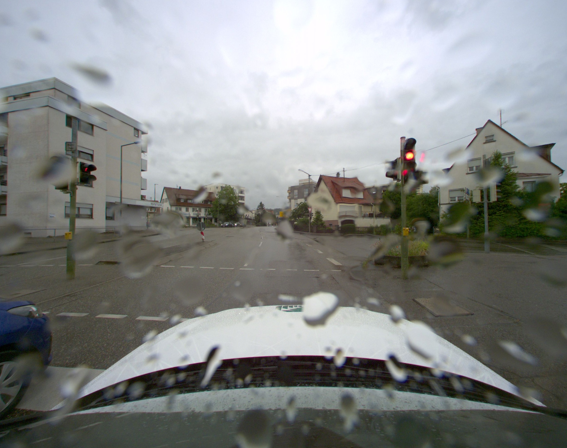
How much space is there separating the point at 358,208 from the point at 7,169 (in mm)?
40829

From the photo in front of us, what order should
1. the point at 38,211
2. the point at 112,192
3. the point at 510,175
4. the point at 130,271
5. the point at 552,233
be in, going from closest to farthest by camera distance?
the point at 130,271
the point at 552,233
the point at 510,175
the point at 38,211
the point at 112,192

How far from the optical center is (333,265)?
7.78m

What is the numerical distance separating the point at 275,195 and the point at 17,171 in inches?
1843

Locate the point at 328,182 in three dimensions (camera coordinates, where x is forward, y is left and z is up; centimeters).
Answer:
(3494, -734, 663)

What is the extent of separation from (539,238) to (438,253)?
16.8 m

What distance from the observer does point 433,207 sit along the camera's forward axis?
26.6 metres

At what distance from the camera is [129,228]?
3031 cm

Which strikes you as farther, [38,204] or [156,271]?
[38,204]

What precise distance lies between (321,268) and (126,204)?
30.0 metres

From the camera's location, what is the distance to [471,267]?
6.16 metres

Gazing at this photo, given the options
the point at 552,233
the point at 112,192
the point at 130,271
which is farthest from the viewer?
the point at 112,192

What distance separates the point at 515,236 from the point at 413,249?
1770 centimetres

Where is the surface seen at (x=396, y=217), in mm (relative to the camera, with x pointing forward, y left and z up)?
(39991, -20986, 1220)

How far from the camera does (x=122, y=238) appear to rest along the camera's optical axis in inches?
730

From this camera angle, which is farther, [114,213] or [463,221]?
[114,213]

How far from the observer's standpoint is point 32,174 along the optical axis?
2115 centimetres

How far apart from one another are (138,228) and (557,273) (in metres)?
37.8

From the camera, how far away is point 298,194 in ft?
210

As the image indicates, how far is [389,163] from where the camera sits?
5.58 metres

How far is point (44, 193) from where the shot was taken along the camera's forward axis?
20.7 metres

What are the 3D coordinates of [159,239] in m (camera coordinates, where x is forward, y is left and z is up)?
(17.99, 9.91, -1.25)

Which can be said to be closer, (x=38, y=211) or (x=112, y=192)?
(x=38, y=211)
